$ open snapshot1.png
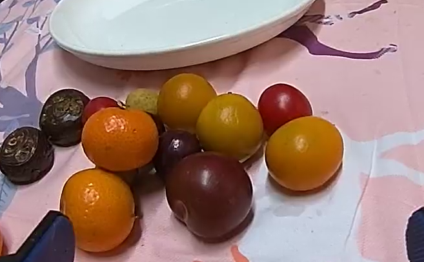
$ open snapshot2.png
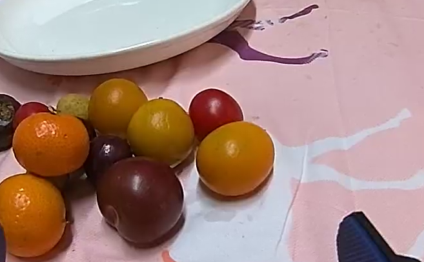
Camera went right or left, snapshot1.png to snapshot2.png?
Right
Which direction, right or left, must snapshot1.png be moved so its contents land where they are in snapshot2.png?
Left
